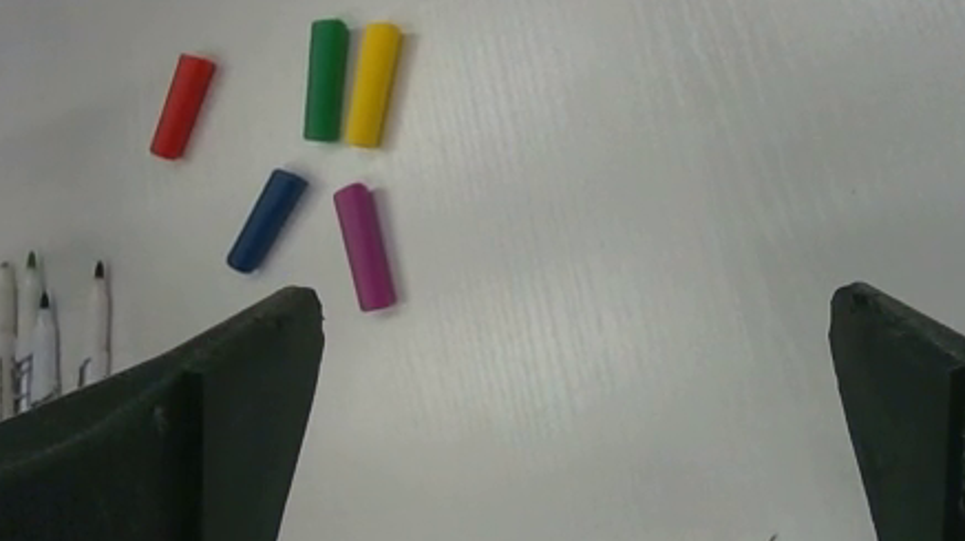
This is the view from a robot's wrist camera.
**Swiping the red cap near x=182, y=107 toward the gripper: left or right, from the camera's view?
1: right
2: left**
1

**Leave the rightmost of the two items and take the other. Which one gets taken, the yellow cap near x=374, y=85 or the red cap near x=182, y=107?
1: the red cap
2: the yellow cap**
1

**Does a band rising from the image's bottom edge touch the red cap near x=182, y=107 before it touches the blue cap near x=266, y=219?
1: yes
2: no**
2

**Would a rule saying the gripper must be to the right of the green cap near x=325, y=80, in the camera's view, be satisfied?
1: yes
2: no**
1

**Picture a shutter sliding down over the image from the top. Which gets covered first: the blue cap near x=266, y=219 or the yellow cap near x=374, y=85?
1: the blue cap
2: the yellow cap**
2

